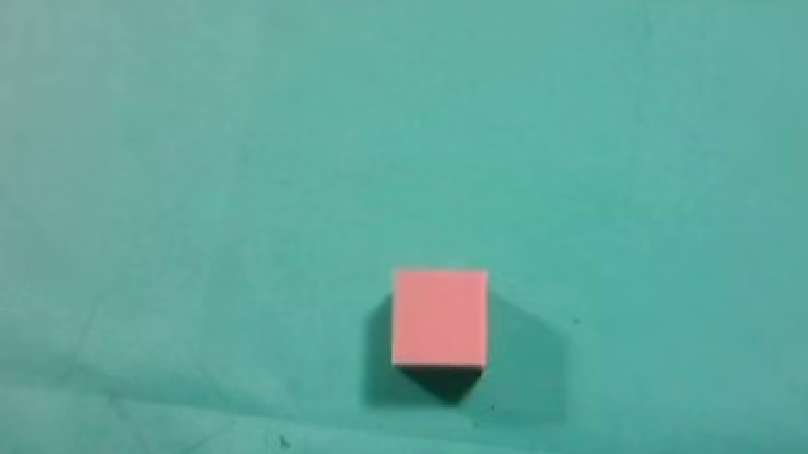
breadth of the cube - 1.2 inches.
